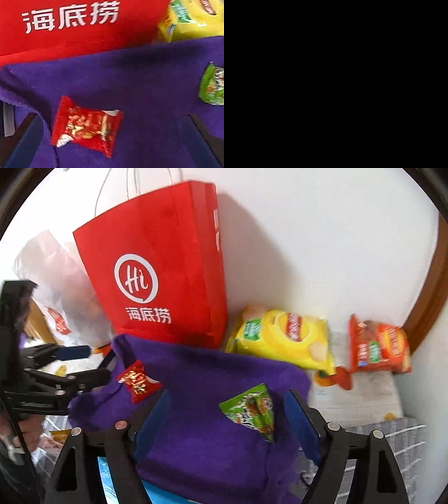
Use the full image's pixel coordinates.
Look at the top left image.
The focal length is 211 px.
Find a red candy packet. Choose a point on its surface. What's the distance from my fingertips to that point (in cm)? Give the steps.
Where the fingertips would meet: pixel (111, 115), depth: about 13.1 cm
Red candy packet: pixel (86, 127), depth: about 19.6 cm
Ahead = object depth - fingertip depth = 19.6 - 13.1 = 6.5 cm
Right of the fingertips: about -2.5 cm
Down from the fingertips: about 3.0 cm
Distance = sqrt(ahead^2 + right^2 + down^2) = sqrt(6.5^2 + (-2.5)^2 + 3.0^2) = 7.6 cm
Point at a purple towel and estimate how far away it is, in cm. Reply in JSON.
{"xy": [144, 130], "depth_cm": 22.5}
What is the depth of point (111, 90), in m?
0.247
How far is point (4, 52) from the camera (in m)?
0.201
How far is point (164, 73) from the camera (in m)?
0.274
